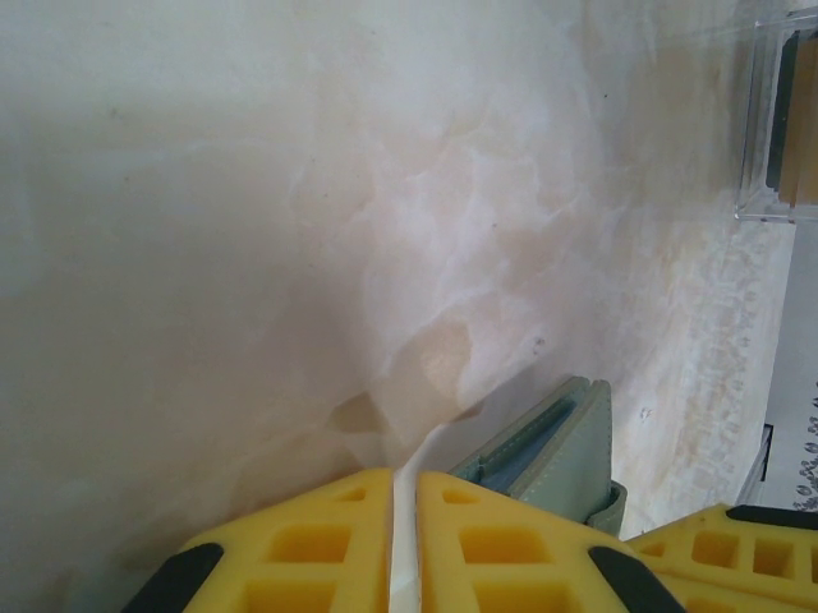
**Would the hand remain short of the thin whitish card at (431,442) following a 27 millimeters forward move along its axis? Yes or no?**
No.

